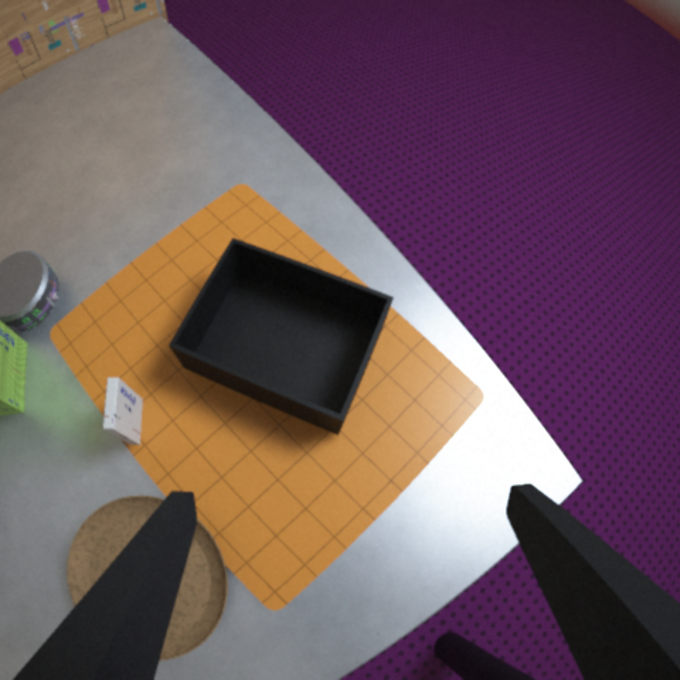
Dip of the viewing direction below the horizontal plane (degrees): 66 degrees
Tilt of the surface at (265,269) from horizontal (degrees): 90 degrees
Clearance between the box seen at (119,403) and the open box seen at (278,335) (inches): 1.9 in
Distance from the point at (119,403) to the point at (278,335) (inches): 6.1 in
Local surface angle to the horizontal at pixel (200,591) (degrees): 0 degrees
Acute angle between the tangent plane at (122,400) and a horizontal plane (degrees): 89 degrees
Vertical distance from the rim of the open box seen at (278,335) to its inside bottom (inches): 2.0 in
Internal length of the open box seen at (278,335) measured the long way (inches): 5.7 in
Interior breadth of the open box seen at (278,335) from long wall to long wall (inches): 4.2 in
